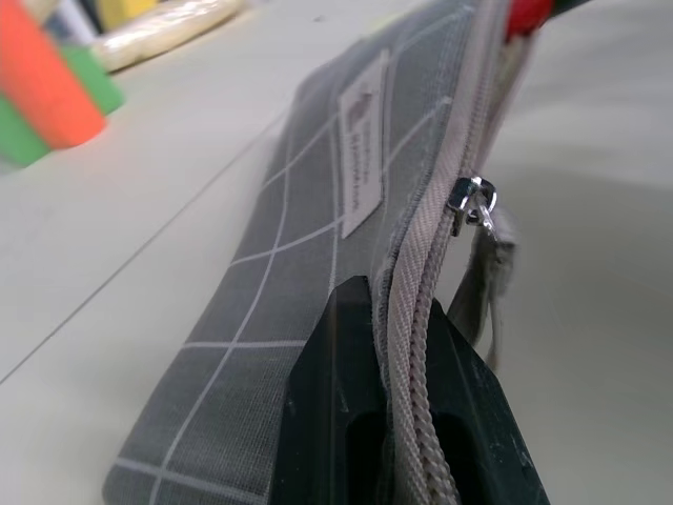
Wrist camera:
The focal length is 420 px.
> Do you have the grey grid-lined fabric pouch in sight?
Yes.
